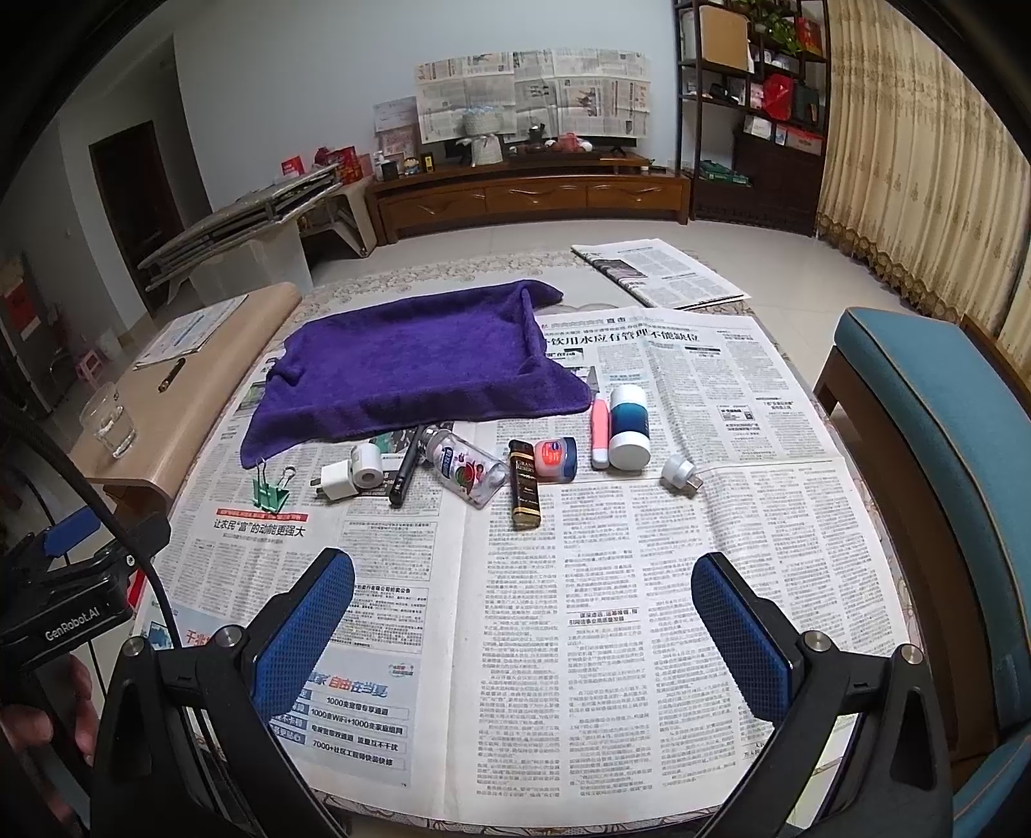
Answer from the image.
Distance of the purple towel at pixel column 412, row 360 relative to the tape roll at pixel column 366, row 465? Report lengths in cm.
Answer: ~17.8cm
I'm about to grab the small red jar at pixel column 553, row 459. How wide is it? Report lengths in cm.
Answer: roughly 3.6cm
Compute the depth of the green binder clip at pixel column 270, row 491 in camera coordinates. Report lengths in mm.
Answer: 353mm from the camera.
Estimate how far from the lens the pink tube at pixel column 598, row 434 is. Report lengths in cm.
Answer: Somewhere near 35.5cm.
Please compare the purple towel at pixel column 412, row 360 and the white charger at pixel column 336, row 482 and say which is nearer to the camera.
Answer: The white charger is in front.
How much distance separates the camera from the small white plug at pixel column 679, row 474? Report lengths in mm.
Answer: The small white plug at pixel column 679, row 474 sits about 310mm away.
